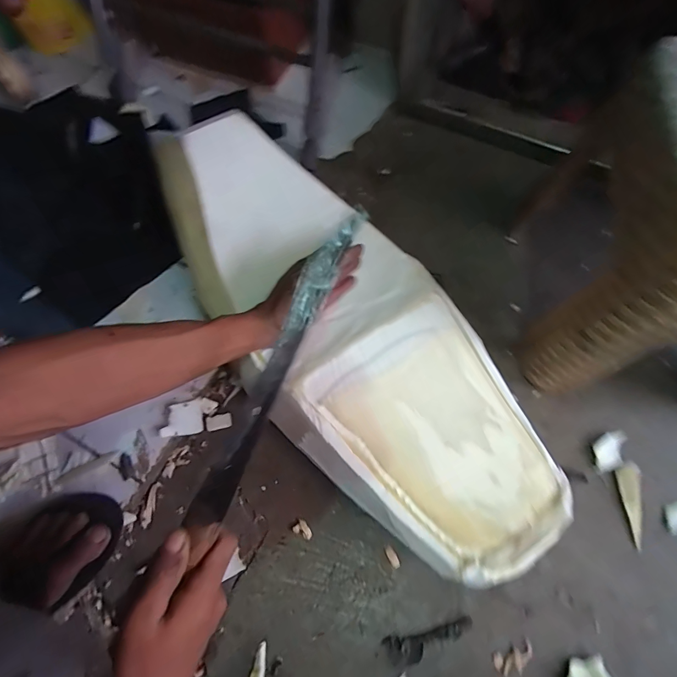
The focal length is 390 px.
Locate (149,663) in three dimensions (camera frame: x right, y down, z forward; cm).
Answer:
(-13.6, 23.4, 28.2)

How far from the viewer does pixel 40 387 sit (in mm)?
297

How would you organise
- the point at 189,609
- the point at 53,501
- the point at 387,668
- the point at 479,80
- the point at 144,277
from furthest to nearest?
the point at 479,80 → the point at 144,277 → the point at 53,501 → the point at 387,668 → the point at 189,609

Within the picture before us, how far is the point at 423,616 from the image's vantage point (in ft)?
1.50

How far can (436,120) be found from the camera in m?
0.69

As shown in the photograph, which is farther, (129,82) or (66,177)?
(129,82)

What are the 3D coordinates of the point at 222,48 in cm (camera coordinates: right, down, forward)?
(-20.6, -51.5, 67.9)

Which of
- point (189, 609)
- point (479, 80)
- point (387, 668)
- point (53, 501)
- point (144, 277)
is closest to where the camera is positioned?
point (189, 609)

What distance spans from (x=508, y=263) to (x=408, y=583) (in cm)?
47.0

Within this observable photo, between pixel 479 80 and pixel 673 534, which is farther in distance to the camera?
pixel 479 80

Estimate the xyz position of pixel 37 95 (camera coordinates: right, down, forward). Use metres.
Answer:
(-0.568, -0.459, 0.723)

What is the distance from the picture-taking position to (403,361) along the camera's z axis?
1.494ft

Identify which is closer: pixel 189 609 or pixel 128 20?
pixel 189 609

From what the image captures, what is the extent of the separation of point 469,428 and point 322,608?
0.910ft

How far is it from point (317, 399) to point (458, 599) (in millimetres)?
291

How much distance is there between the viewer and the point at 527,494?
0.41 metres

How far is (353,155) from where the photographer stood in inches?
27.43

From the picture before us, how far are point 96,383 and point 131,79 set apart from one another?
0.69 m

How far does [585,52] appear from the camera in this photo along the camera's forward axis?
26.45 inches

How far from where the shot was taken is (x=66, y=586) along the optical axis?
446 millimetres

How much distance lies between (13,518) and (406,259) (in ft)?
1.99

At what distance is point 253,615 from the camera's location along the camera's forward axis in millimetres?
467

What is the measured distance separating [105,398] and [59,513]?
27.0 cm
